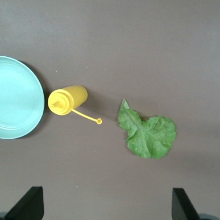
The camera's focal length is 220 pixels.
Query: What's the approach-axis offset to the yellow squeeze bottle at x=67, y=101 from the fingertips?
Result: 23.3 centimetres.
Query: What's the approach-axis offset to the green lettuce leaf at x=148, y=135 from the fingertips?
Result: 37.3 centimetres.
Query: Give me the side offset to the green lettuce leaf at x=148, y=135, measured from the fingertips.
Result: Right by 7.4 centimetres.
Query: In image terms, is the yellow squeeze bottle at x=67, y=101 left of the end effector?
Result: Yes.
